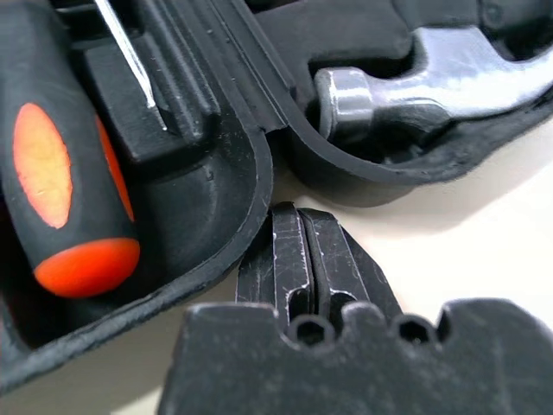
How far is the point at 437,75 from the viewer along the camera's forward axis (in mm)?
108

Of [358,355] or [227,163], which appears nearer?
[358,355]

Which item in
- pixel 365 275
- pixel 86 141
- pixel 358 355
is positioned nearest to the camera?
pixel 358 355

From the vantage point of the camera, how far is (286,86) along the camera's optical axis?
4.06 inches

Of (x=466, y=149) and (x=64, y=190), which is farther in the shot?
(x=466, y=149)

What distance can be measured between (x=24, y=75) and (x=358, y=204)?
0.099 metres

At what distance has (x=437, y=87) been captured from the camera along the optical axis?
0.351ft

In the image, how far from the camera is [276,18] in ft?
0.383

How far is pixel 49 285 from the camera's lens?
77 mm

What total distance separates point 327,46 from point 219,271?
3.25 inches

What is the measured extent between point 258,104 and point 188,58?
0.026 metres

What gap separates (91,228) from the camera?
3.04 inches

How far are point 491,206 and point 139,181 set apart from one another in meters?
0.121

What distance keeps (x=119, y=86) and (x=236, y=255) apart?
0.073 meters

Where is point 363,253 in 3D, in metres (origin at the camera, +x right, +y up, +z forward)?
(0.020, -0.011, 0.074)

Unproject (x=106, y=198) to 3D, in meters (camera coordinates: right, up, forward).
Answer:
(-0.041, 0.002, 0.084)

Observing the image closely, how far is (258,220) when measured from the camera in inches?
3.02

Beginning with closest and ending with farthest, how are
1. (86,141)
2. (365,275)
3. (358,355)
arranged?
(358,355) < (365,275) < (86,141)

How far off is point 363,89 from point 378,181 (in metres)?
0.033

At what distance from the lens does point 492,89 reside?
0.360 ft

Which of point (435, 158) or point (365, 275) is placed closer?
point (365, 275)

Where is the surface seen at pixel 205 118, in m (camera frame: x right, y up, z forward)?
(-0.019, 0.025, 0.097)

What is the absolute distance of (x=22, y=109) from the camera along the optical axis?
8.3cm
